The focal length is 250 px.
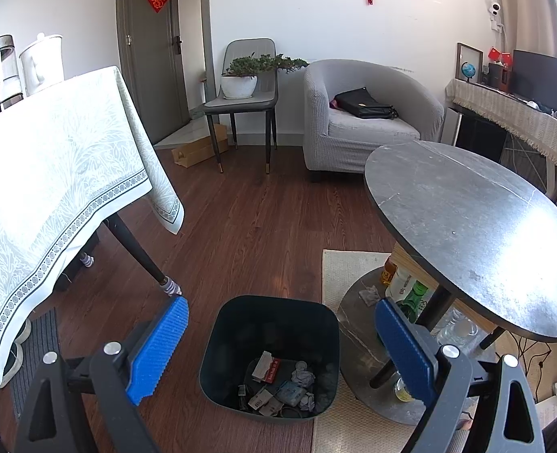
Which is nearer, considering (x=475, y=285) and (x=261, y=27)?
(x=475, y=285)

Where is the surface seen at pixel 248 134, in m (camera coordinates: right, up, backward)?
(-0.228, 0.696, -1.780)

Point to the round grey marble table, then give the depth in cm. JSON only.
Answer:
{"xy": [463, 219], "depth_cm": 24.4}

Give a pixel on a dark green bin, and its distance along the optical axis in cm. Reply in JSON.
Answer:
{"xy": [241, 325], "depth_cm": 49.6}

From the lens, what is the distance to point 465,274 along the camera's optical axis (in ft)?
0.588

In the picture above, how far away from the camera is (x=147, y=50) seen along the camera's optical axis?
163.7 cm

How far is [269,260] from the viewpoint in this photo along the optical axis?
91.1cm

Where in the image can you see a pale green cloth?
[39, 187]

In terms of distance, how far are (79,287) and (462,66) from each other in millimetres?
2603

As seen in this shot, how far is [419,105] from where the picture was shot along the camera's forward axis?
1.021 meters

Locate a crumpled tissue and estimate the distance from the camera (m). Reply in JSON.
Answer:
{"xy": [370, 295], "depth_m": 0.613}

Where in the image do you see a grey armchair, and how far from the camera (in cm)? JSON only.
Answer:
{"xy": [362, 123], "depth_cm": 108.1}

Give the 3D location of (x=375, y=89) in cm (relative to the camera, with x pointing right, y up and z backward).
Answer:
(60.6, 86.3, -130.5)

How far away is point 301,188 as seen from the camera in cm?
130.3

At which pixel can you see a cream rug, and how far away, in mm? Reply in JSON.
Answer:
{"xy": [345, 426], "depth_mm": 446}

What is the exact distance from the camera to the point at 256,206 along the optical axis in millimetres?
1190

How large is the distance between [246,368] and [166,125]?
2.440 meters

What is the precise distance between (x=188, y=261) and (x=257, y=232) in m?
0.311

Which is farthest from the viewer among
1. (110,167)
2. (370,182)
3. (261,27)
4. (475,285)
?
(261,27)

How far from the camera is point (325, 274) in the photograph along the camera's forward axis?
2.794 feet

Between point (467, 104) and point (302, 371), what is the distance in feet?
5.740

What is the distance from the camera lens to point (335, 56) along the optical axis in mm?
1338

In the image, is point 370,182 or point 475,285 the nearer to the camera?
point 475,285
